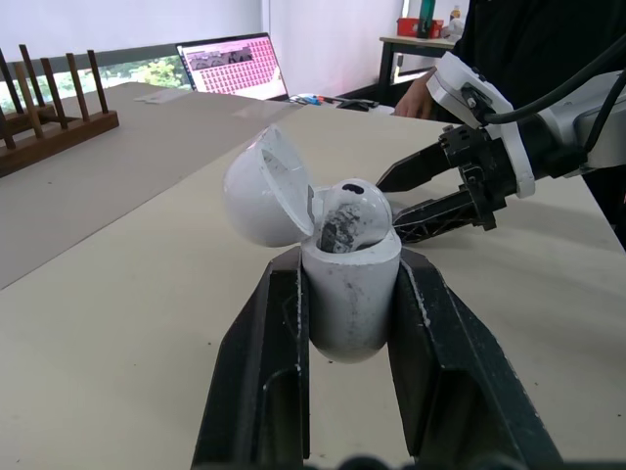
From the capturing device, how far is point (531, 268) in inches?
10.49

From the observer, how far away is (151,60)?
0.900 metres

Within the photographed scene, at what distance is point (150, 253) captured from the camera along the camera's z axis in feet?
0.863

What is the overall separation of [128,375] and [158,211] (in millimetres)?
163

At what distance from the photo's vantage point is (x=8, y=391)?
0.168 m

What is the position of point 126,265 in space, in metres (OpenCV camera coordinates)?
(-0.123, 0.020, 0.250)

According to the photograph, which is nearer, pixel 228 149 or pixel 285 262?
pixel 285 262

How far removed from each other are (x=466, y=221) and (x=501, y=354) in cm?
22.3

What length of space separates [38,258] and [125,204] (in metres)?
0.083

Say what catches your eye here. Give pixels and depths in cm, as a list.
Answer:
- case (350,294): 7.4 cm

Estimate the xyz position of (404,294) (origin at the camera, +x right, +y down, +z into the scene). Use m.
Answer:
(0.017, 0.011, 0.072)

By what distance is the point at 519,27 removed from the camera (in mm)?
780

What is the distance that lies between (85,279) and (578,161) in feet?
1.062

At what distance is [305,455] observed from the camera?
2.66 inches

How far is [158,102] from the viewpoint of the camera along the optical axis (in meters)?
0.600

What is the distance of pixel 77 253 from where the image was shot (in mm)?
259

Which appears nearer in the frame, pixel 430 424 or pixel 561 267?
pixel 430 424

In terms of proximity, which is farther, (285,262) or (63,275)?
(63,275)
